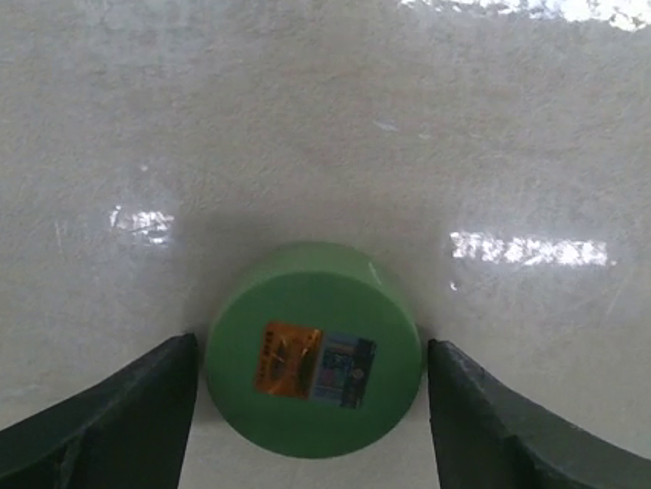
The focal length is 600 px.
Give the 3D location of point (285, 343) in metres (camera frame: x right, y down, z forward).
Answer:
(-0.009, 0.022, 0.132)

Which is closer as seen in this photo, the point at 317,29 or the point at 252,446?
the point at 317,29

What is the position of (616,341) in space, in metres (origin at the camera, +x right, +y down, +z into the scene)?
(0.076, 0.025, 0.151)

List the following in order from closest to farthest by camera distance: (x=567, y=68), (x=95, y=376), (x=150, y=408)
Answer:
(x=150, y=408) → (x=567, y=68) → (x=95, y=376)

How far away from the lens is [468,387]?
0.11m

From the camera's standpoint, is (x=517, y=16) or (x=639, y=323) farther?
(x=639, y=323)

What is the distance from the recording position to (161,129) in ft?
0.44

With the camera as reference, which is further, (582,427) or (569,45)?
(582,427)

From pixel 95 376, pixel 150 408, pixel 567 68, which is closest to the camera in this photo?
pixel 150 408

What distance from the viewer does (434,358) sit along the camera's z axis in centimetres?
13.6

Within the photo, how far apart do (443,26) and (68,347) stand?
4.69 inches

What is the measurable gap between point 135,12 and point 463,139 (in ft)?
0.25

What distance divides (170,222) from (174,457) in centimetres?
5.3

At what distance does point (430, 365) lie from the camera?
140 millimetres

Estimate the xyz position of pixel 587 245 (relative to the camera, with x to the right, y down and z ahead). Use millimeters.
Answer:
(64, 0, 143)

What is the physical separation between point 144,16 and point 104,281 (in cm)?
6.3

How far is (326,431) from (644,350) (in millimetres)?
86

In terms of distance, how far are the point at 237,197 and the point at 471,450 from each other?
0.08 metres

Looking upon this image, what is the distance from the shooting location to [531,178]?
13.8 cm

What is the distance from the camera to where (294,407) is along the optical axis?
13.7 cm

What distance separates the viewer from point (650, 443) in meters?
0.16

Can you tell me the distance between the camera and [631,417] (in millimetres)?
158

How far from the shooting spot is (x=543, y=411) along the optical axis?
0.313 feet
